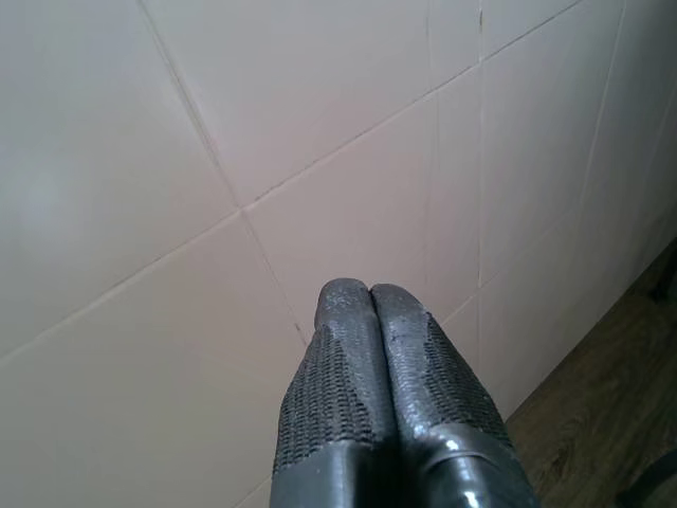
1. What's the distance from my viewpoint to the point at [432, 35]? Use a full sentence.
Seen from the camera, the point at [432, 35] lies at a depth of 10.2 inches.
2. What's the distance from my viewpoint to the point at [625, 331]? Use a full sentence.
Seen from the camera, the point at [625, 331] lies at a depth of 33.2 inches.
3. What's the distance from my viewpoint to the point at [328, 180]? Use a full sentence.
Seen from the camera, the point at [328, 180] lies at a depth of 10.3 inches.
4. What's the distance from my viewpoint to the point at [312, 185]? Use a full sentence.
Seen from the camera, the point at [312, 185] lies at a depth of 10.0 inches.
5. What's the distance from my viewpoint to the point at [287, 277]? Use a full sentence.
Seen from the camera, the point at [287, 277] lies at a depth of 10.9 inches.
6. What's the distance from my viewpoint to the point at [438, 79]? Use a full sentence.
Seen from the camera, the point at [438, 79] lies at a depth of 11.1 inches.
